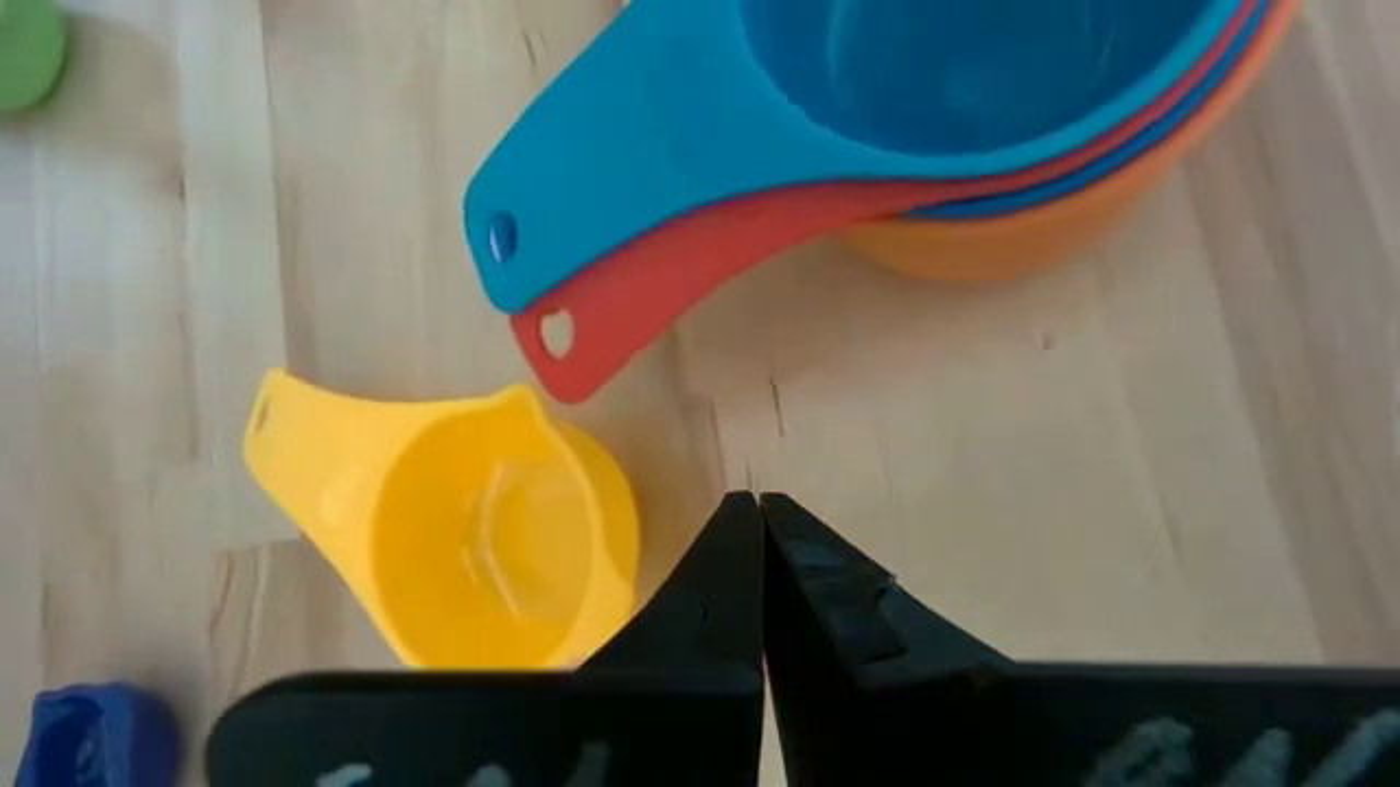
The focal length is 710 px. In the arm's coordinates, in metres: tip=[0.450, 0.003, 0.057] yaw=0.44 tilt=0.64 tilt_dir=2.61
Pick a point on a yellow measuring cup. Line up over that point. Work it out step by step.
Yellow measuring cup: pixel (460, 501)
Spot straight below the gripper: (841, 515)
Gap right in the picture ≈ -0.094 m
Gap up in the picture ≈ 0.003 m
Picture right, in the arm's axes = (cos(yaw), sin(yaw)) = (cos(0.44), sin(0.44)) = (0.905, 0.426)
Picture up, in the arm's axes = (-sin(yaw), cos(yaw)) = (-0.426, 0.905)
Move = gap right × picture right + gap up × picture up = -0.094 × (0.905, 0.426) + 0.003 × (-0.426, 0.905) = (-0.086, -0.037) m
Goal = tip + move = (0.450, 0.003) + (-0.086, -0.037) = (0.364, -0.034) m
Distance to move = √((-0.086)² + (-0.037)²) = 0.094 m
Lined up before moving (within 0.02 m)? 0.094 ≥ 0.02, so no
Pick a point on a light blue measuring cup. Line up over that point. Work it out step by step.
Light blue measuring cup: pixel (727, 99)
Spot straight below the gripper: (841, 515)
Gap right in the picture ≈ -0.001 m
Gap up in the picture ≈ 0.062 m
Picture right, in the arm's axes = (cos(yaw), sin(yaw)) = (cos(0.44), sin(0.44)) = (0.905, 0.426)
Picture up, in the arm's axes = (-sin(yaw), cos(yaw)) = (-0.426, 0.905)
Move = gap right × picture right + gap up × picture up = -0.001 × (0.905, 0.426) + 0.062 × (-0.426, 0.905) = (-0.027, 0.056) m
Goal = tip + move = (0.450, 0.003) + (-0.027, 0.056) = (0.423, 0.059) m
Distance to move = √((-0.027)² + 0.056²) = 0.062 m
Lined up before moving (within 0.02 m)? 0.062 ≥ 0.02, so no
